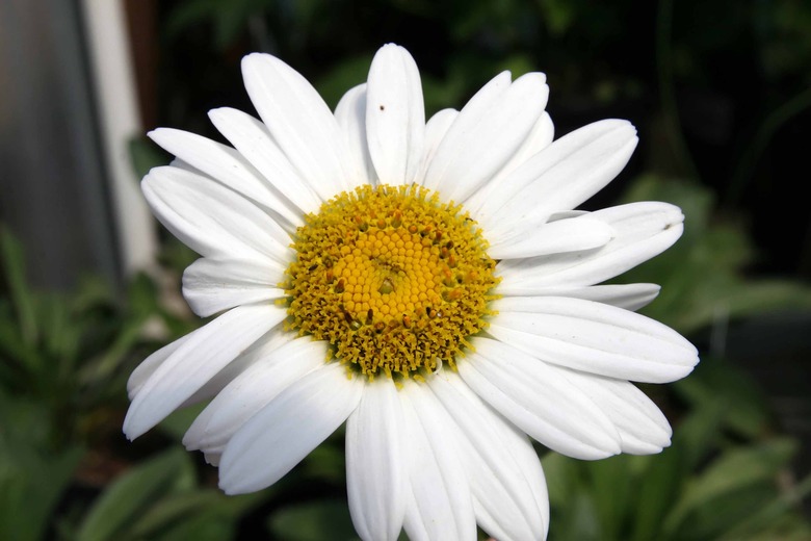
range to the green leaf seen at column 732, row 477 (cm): 25.5
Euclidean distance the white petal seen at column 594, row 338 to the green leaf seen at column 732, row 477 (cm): 11.8
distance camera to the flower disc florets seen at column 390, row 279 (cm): 16.4
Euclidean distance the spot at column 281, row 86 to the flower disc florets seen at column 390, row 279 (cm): 2.9
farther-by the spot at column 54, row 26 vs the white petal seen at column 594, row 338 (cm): 16.0
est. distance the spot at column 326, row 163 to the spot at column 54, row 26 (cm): 17.3
